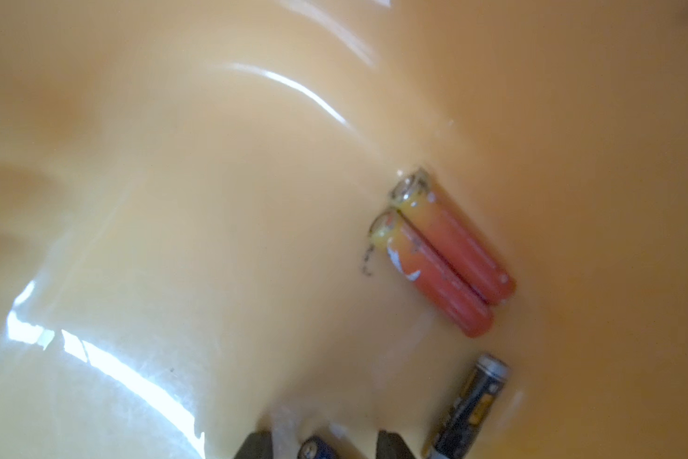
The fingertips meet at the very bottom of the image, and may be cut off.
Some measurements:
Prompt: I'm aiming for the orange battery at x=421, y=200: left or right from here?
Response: Confirmed: right.

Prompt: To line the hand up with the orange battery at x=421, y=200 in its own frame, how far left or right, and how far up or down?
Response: Move 2.5 cm right and 6.7 cm up.

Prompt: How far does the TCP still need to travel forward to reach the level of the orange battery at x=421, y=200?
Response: Approximately 1.8 cm.

